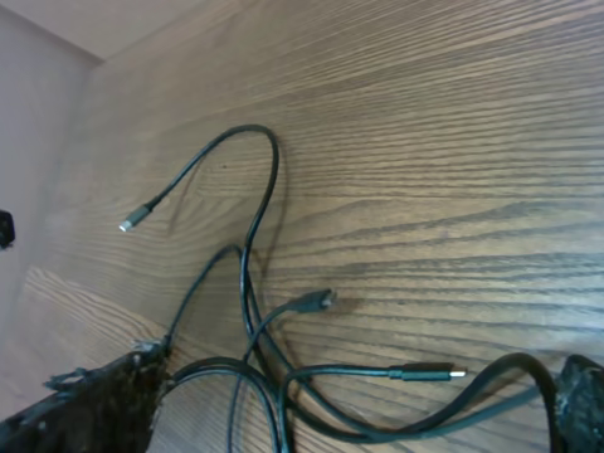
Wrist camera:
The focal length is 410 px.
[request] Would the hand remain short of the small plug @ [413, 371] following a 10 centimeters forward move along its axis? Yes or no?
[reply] No.
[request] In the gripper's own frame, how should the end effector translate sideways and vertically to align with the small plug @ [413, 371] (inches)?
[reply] 1.0 inches right, 3.3 inches down.
